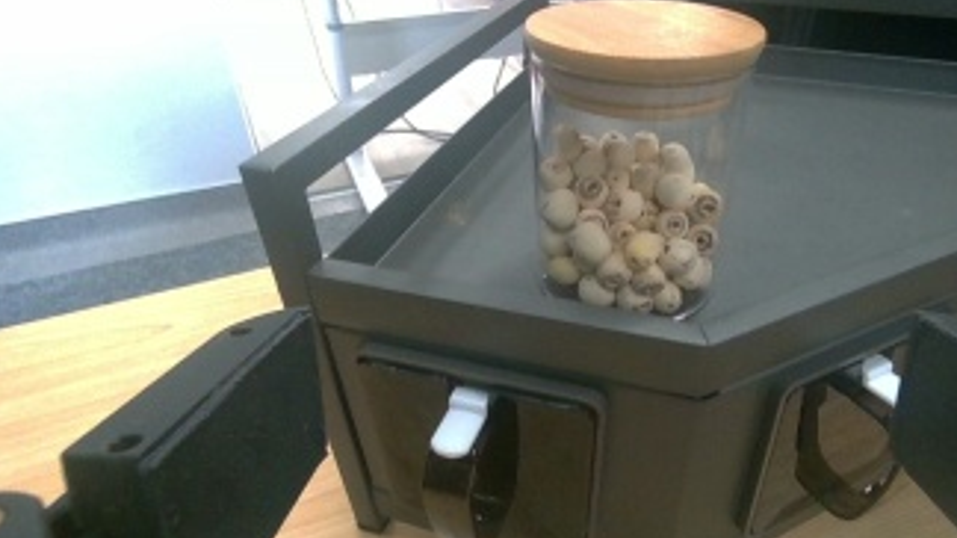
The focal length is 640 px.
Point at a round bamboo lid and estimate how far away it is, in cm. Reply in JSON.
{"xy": [654, 42], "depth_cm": 16.3}
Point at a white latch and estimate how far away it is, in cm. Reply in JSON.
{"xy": [462, 421], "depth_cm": 19.7}
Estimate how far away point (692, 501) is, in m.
0.21
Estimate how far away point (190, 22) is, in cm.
138.2
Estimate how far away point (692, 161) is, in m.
0.18
